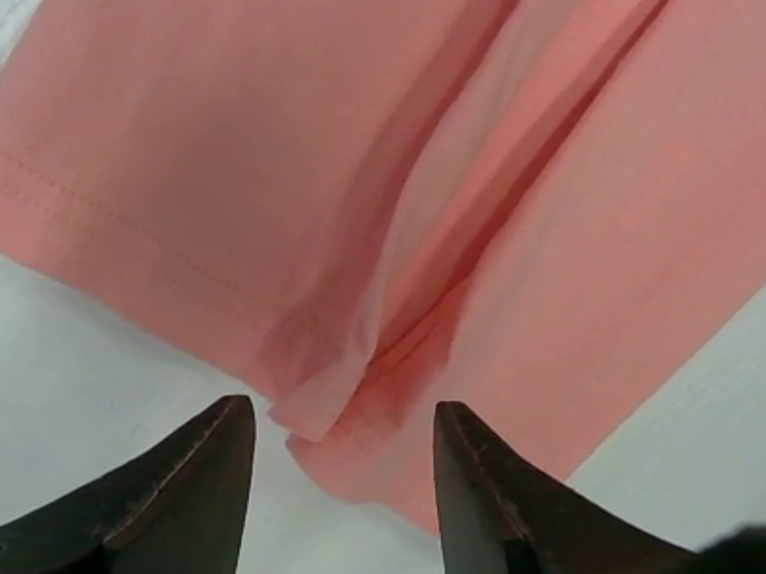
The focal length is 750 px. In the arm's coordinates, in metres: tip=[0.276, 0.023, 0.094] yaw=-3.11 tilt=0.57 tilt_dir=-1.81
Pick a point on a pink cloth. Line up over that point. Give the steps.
Pink cloth: pixel (402, 137)
Going straight down, the gripper lands at: (309, 306)
Offset right in the picture ≈ 0.027 m
Offset up in the picture ≈ 0.048 m
Picture right, in the arm's axes = (cos(yaw), sin(yaw)) = (cos(-3.11), sin(-3.11)) = (-1.000, -0.032)
Picture up, in the arm's axes = (-sin(yaw), cos(yaw)) = (0.032, -1.000)
Move = offset right × picture right + offset up × picture up = 0.027 × (-1.000, -0.032) + 0.048 × (0.032, -1.000) = (-0.025, -0.049) m
Target = tip + move = (0.276, 0.023) + (-0.025, -0.049) = (0.251, -0.026) m
Length of the move = √((-0.025)² + (-0.049)²) = 0.055 m
Lined up already (within 0.02 m)? 0.055 ≥ 0.02, so no
